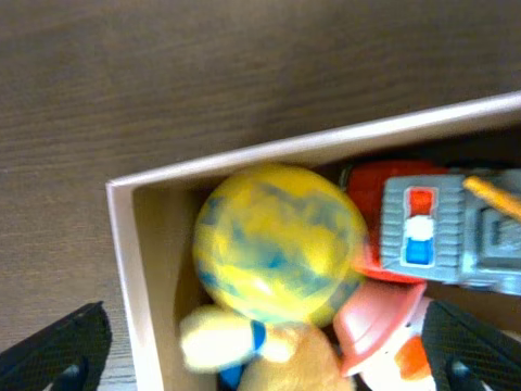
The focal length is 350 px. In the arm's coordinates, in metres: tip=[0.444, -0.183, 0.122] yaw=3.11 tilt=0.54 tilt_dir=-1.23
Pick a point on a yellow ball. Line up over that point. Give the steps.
Yellow ball: at (281, 231)
Where the gripper would land: (289, 288)
Gap right in the image ~ -0.004 m
Gap up in the image ~ 0.022 m
Image right, in the arm's axes = (cos(yaw), sin(yaw)) = (cos(3.11), sin(3.11)) = (-1.000, 0.032)
Image up, in the arm's axes = (-sin(yaw), cos(yaw)) = (-0.032, -1.000)
Move = gap right * image right + gap up * image up = -0.004 * (-1.000, 0.032) + 0.022 * (-0.032, -1.000) = (0.003, -0.022) m
Target = tip + move = (0.444, -0.183) + (0.003, -0.022) = (0.447, -0.205) m
Distance to move = sqrt(0.003**2 + (-0.022)**2) = 0.022 m
Lined up already (within 0.02 m)? 0.022 >= 0.02, so no
